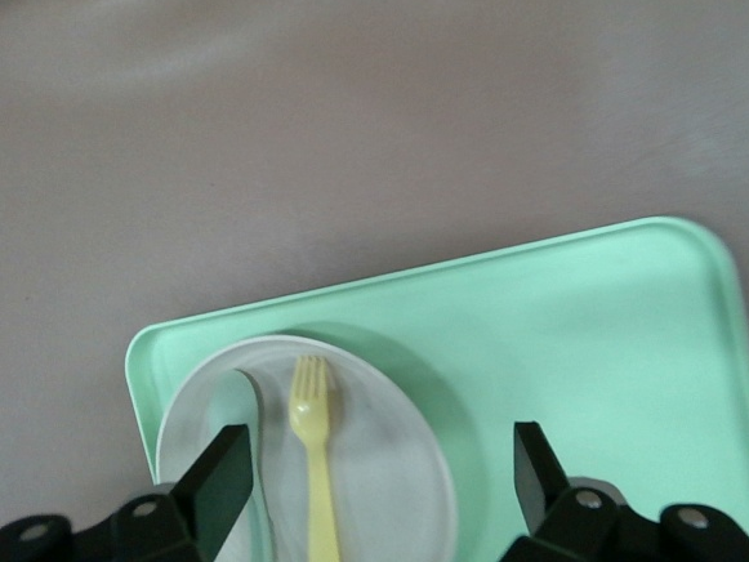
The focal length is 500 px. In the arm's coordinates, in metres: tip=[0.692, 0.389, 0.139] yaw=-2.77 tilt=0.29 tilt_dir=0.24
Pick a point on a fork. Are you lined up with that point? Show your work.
Fork: at (307, 395)
Spot straight below the gripper: (460, 337)
Error right in the image ≈ -0.093 m
Error up in the image ≈ -0.038 m
Image right, in the arm's axes = (cos(yaw), sin(yaw)) = (cos(-2.77), sin(-2.77)) = (-0.932, -0.363)
Image up, in the arm's axes = (-sin(yaw), cos(yaw)) = (0.363, -0.932)
Move = error right * image right + error up * image up = -0.093 * (-0.932, -0.363) + (-0.038) * (0.363, -0.932) = (0.073, 0.069) m
New position = tip + move = (0.692, 0.389) + (0.073, 0.069) = (0.765, 0.458) m
Distance to move = sqrt(0.073^2 + 0.069^2) = 0.100 m
Lined up (within 0.02 m)? 0.100 >= 0.02, so no
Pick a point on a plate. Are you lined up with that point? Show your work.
Plate: at (393, 496)
Spot straight below the gripper: (460, 337)
Error right in the image ≈ -0.043 m
Error up in the image ≈ -0.104 m
Image right, in the arm's axes = (cos(yaw), sin(yaw)) = (cos(-2.77), sin(-2.77)) = (-0.932, -0.363)
Image up, in the arm's axes = (-sin(yaw), cos(yaw)) = (0.363, -0.932)
Move = error right * image right + error up * image up = -0.043 * (-0.932, -0.363) + (-0.104) * (0.363, -0.932) = (0.002, 0.113) m
New position = tip + move = (0.692, 0.389) + (0.002, 0.113) = (0.694, 0.502) m
Distance to move = sqrt(0.002^2 + 0.113^2) = 0.113 m
Lined up (within 0.02 m)? 0.113 >= 0.02, so no
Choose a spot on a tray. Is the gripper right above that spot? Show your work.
Tray: at (606, 335)
Spot straight below the gripper: (460, 337)
Error right in the image ≈ 0.081 m
Error up in the image ≈ 0.004 m
Image right, in the arm's axes = (cos(yaw), sin(yaw)) = (cos(-2.77), sin(-2.77)) = (-0.932, -0.363)
Image up, in the arm's axes = (-sin(yaw), cos(yaw)) = (0.363, -0.932)
Move = error right * image right + error up * image up = 0.081 * (-0.932, -0.363) + 0.004 * (0.363, -0.932) = (-0.074, -0.033) m
New position = tip + move = (0.692, 0.389) + (-0.074, -0.033) = (0.618, 0.356) m
Distance to move = sqrt((-0.074)^2 + (-0.033)^2) = 0.081 m
Lined up (within 0.02 m)? 0.081 >= 0.02, so no
